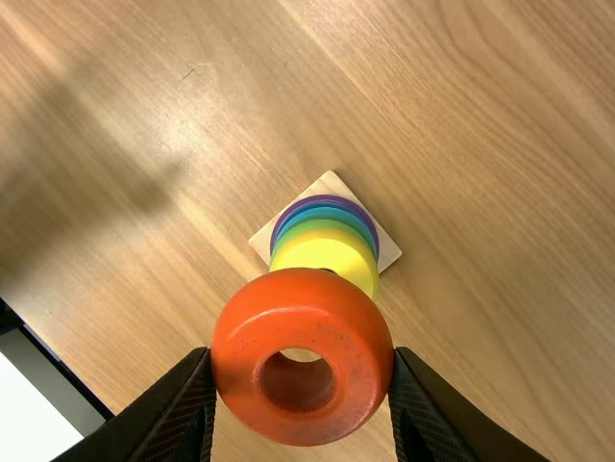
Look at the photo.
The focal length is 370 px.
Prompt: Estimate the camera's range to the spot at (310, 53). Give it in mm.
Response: Roughly 283 mm.

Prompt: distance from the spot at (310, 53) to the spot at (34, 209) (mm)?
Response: About 263 mm.

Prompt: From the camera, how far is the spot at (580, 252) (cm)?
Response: It's 28.9 cm away.

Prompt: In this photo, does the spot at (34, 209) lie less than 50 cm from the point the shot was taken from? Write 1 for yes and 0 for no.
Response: 1

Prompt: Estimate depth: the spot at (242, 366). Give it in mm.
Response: It's about 85 mm away.

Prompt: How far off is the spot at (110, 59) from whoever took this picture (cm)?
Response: Roughly 29.3 cm.

